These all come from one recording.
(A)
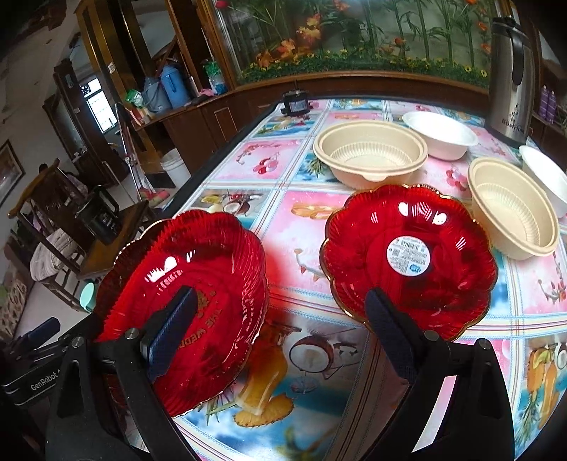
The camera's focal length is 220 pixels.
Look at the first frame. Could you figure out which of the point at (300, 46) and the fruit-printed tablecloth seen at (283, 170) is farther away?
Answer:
The farther one is the point at (300, 46).
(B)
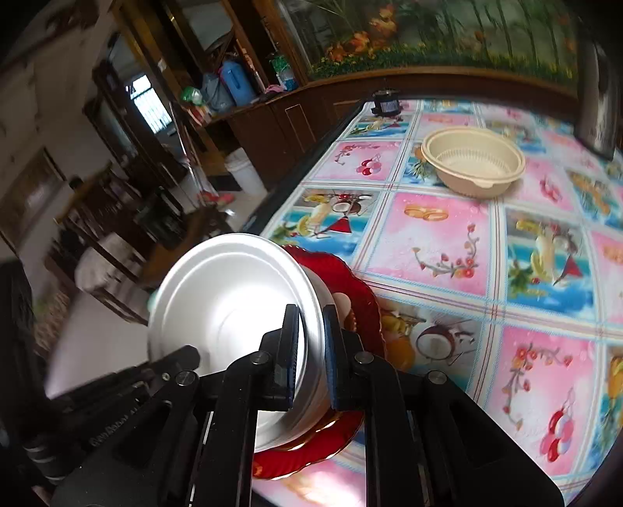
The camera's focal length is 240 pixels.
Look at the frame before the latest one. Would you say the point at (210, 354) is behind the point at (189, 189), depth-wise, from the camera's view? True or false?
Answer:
false
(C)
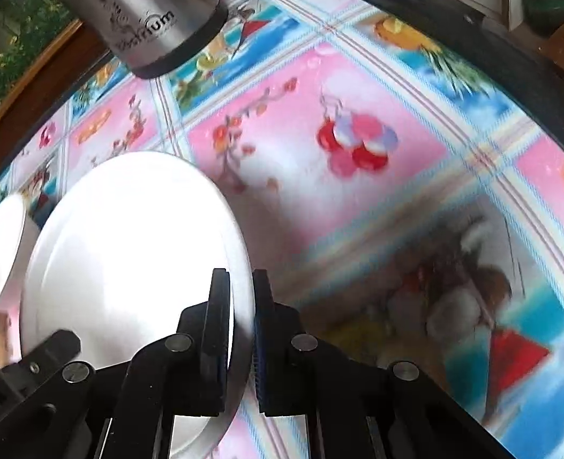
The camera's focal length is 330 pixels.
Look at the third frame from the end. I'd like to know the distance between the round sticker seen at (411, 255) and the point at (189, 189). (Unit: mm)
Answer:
About 337mm.
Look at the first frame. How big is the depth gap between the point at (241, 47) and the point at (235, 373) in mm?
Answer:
872mm farther.
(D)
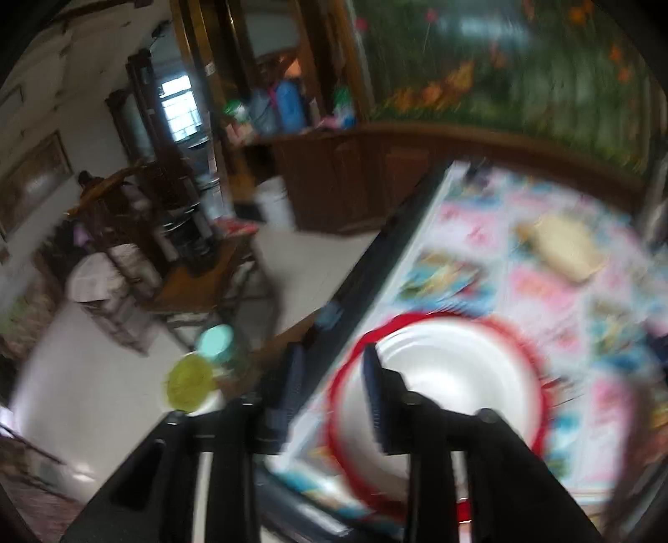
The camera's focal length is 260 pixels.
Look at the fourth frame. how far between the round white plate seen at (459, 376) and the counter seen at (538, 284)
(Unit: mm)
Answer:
It comes to 222mm.
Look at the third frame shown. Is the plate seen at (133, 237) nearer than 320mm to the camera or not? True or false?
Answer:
true
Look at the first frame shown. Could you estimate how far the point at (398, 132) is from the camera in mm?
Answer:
I'd say 248mm.
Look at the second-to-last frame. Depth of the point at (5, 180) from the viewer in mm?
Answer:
I'd say 391mm.
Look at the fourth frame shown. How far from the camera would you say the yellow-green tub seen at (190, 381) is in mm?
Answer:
698mm, roughly.
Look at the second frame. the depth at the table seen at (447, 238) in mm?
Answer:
Approximately 220mm.
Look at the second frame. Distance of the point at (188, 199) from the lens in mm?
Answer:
Looks like 2448mm.
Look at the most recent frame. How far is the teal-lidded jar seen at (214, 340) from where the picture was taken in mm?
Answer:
Maybe 398mm.
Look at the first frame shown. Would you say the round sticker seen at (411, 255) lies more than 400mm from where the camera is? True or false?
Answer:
false
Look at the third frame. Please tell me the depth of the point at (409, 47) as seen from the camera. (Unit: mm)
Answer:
187mm from the camera.
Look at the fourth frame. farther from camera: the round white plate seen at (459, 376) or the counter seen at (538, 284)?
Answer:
the counter
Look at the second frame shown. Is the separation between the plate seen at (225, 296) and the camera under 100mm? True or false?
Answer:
false
